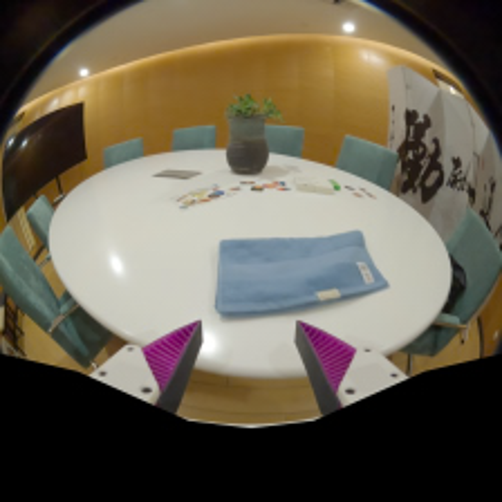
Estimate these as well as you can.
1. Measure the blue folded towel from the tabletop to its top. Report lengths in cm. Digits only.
3.2
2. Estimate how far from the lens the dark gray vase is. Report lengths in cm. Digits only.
77.4
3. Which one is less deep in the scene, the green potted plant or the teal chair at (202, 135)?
green potted plant
